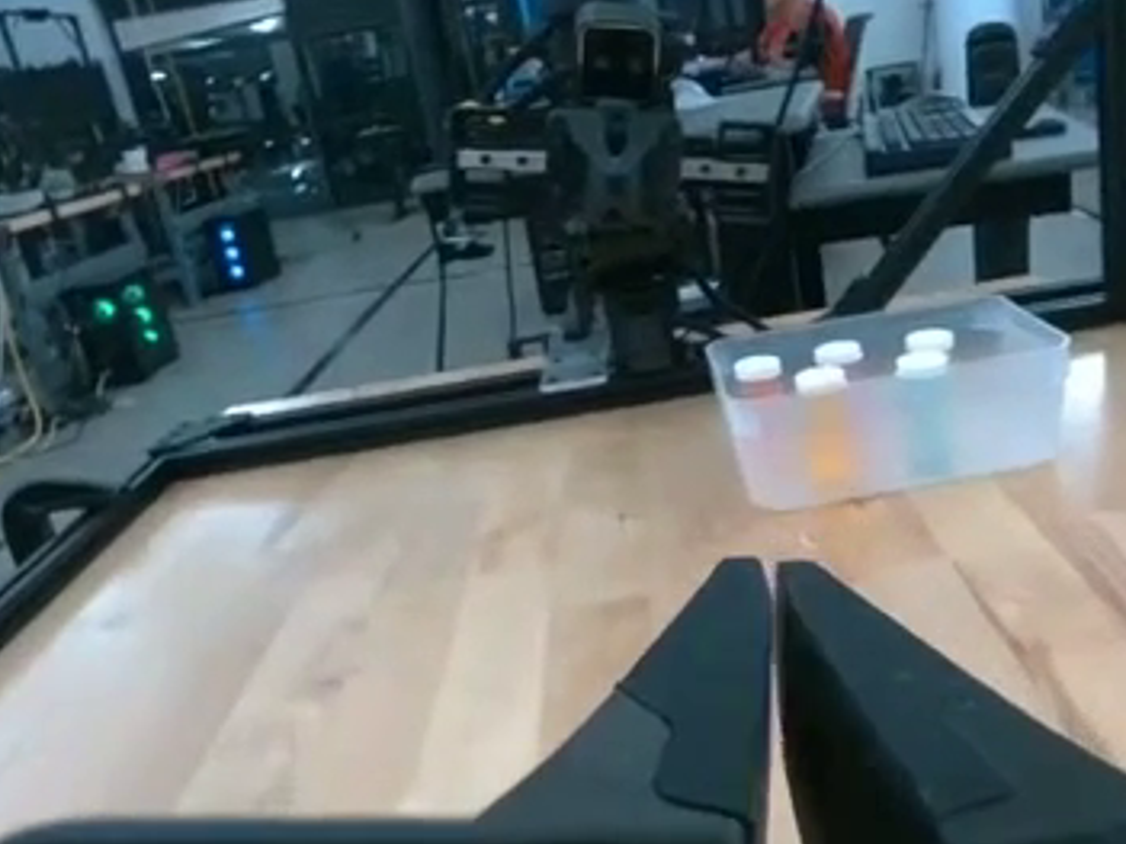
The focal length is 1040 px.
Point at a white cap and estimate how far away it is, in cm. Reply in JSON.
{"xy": [838, 354], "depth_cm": 59.2}
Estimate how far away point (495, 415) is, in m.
0.757
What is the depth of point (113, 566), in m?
0.628
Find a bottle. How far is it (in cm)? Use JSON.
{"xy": [922, 367], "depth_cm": 53.1}
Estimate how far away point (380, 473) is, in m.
0.709
